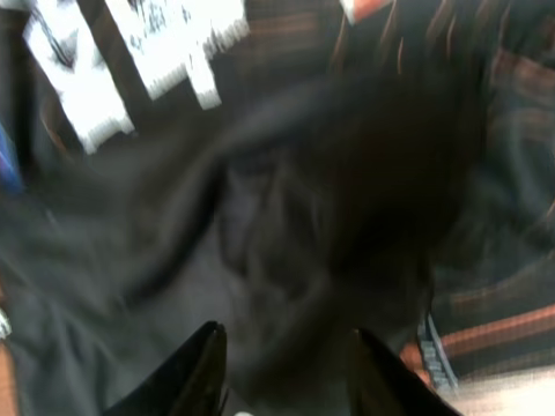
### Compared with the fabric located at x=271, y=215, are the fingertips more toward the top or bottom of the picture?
bottom

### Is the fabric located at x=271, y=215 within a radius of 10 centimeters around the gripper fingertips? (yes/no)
yes

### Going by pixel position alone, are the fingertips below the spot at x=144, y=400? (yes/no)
no

